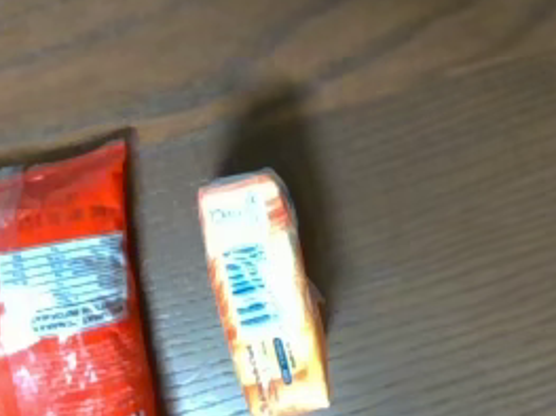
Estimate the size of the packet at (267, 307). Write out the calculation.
Real size ≈ 7.6 cm
Endpoints: (234, 178), (295, 415)
Size in pixels = √((295 − 234)² + (415 − 178)²) = 245 px
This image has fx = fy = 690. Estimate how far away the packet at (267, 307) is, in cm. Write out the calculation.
Distance from the camera = focal length × real size ÷ size in pixels = 690 × 7.6 ÷ 245 = 21.4 cm
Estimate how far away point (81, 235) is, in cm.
23.8
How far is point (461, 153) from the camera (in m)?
0.257
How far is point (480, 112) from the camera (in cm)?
25.7
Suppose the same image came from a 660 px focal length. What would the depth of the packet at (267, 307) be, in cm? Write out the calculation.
Distance from the camera = focal length × real size ÷ size in pixels = 660 × 7.6 ÷ 245 = 20.5 cm
